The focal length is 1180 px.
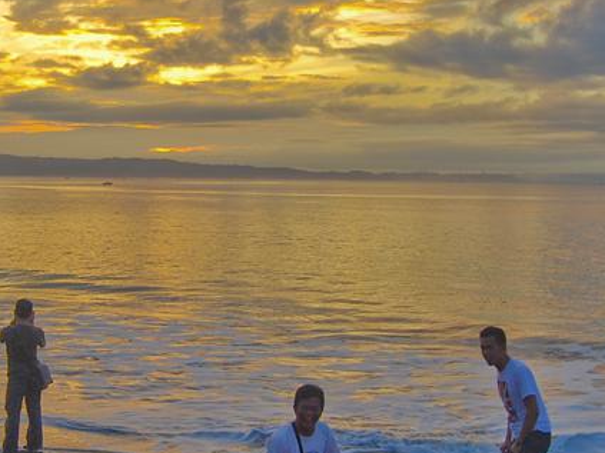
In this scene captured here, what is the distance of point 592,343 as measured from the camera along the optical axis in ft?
106

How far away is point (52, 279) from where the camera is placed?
4703cm

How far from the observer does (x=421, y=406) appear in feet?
71.1

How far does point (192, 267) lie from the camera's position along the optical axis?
54.8 meters

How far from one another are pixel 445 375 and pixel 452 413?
4.81m

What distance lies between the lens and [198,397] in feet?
70.9

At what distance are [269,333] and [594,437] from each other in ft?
45.0

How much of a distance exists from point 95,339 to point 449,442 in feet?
43.3

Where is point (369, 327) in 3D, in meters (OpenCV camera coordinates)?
(1.88, 2.93, 34.33)

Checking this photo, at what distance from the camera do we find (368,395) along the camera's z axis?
2293 cm

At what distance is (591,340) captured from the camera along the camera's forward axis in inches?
1299

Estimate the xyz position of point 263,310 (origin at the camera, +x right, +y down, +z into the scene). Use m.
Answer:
(-1.26, 2.71, 37.73)

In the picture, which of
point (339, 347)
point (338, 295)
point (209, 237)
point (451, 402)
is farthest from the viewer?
point (209, 237)

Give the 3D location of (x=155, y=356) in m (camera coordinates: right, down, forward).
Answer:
(-3.37, 2.98, 26.69)

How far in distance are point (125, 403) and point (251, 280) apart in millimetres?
28219

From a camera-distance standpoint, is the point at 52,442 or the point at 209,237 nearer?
the point at 52,442

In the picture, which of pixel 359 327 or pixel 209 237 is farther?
pixel 209 237

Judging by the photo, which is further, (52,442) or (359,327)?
(359,327)

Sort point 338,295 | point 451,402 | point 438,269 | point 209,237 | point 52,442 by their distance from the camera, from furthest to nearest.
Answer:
point 209,237 > point 438,269 > point 338,295 > point 451,402 > point 52,442

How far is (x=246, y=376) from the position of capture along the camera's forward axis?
24457 mm

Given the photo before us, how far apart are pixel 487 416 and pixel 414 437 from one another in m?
2.72

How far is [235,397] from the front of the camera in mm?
21795

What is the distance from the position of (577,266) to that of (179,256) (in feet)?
65.6
